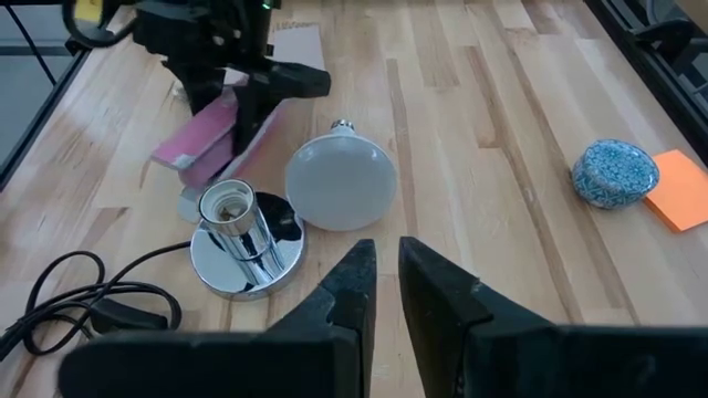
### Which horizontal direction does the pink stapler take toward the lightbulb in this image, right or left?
right

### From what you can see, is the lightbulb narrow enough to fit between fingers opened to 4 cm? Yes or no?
No.

